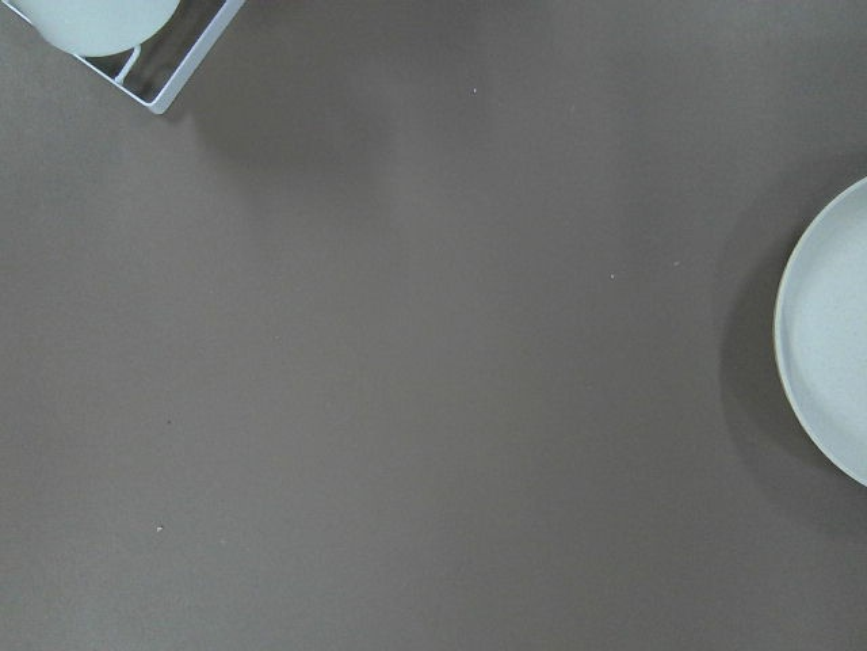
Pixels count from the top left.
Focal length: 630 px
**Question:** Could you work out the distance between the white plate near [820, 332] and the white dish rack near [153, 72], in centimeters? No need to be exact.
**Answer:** Looks like 43 cm.

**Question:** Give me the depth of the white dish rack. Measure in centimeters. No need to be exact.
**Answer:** Approximately 37 cm.

